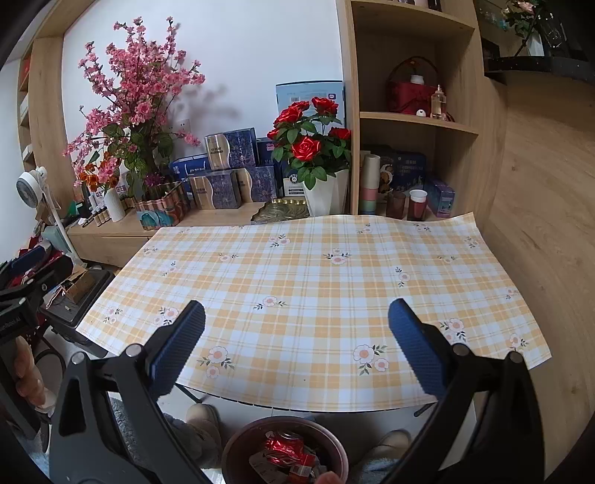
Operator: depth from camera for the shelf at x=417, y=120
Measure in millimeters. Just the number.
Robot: 534
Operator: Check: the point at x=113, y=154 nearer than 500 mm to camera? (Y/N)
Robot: N
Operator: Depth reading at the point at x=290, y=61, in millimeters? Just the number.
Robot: 776
